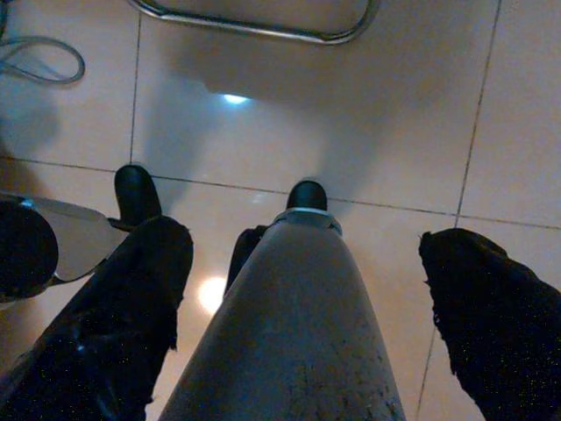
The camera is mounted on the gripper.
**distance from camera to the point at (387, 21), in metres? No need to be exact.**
0.53 m

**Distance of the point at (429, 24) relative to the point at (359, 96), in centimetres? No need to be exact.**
15 cm

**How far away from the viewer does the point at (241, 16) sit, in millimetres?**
542 mm

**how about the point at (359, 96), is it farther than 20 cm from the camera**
yes

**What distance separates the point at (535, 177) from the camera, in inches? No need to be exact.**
22 in

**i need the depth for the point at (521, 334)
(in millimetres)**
65 mm

